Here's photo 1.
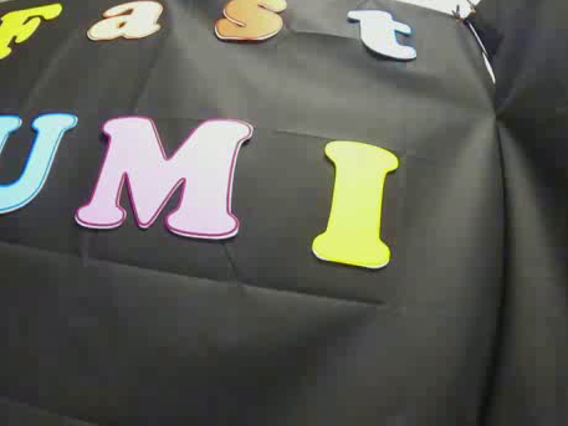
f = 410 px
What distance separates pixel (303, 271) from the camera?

Around 78.2 cm.

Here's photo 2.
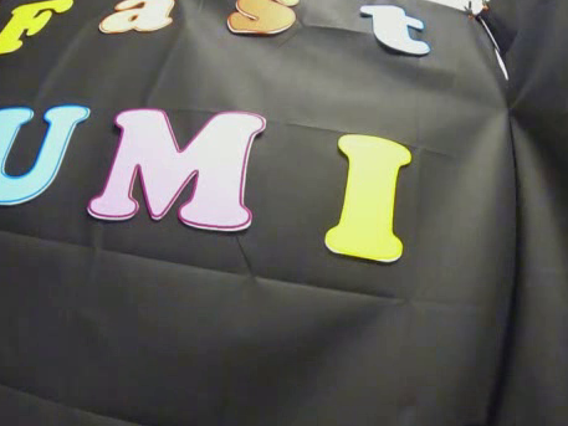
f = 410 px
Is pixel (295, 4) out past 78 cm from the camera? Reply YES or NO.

YES.

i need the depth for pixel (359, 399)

Around 67.2 cm.

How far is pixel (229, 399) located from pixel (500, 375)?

Around 58.2 cm.

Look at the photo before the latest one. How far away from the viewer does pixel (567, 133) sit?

Around 72.0 cm.

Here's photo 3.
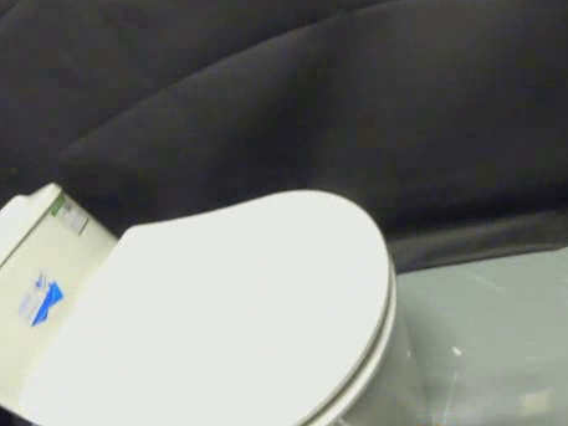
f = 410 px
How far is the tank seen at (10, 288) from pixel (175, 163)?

Around 42.1 cm.

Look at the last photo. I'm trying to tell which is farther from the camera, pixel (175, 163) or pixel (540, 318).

Pixel (175, 163).

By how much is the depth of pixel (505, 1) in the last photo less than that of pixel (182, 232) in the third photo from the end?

35.6 cm.

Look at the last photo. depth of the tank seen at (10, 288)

Around 48.1 cm.

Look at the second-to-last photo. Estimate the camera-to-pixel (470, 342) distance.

Around 73.5 cm.

